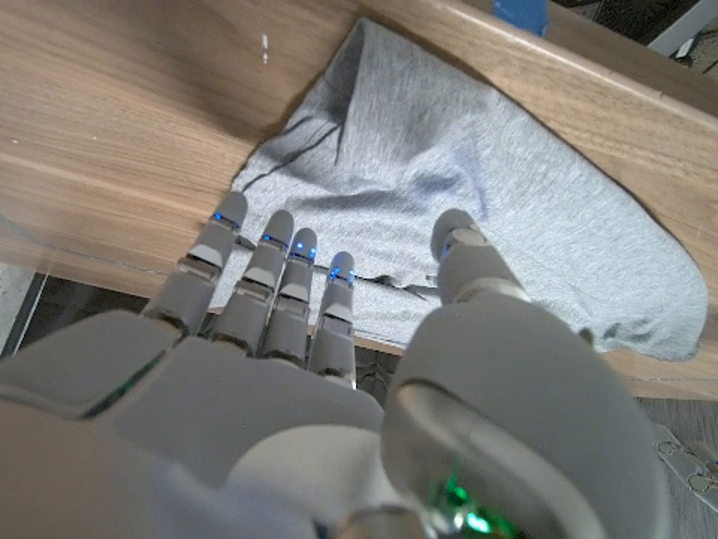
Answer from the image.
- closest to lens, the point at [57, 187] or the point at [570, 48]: The point at [570, 48]
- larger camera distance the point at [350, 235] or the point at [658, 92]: The point at [350, 235]
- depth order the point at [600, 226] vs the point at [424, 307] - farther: The point at [424, 307]
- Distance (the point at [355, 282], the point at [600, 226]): 194 mm
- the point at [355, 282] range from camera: 342 mm
